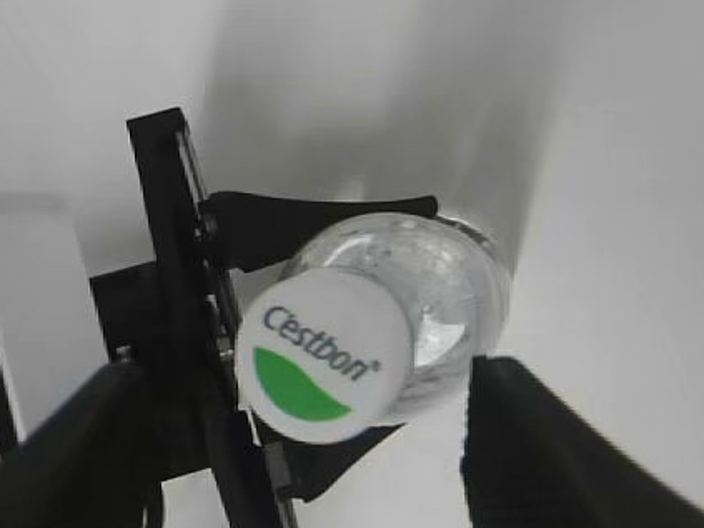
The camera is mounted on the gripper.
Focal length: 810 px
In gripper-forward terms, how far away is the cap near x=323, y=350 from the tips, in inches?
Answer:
Roughly 1.3in ahead of the tips.
